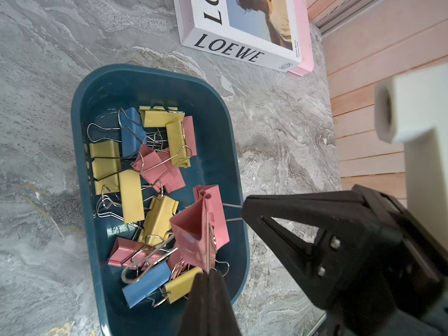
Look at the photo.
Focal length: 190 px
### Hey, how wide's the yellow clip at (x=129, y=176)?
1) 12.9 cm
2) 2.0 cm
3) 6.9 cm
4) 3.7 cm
2)

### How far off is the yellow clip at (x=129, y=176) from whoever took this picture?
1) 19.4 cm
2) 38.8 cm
1)

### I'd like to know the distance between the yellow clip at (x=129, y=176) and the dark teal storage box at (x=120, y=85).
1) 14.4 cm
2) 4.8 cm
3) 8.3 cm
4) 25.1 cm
3)

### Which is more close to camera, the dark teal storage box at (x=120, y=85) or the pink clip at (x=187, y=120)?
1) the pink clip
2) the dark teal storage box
2)

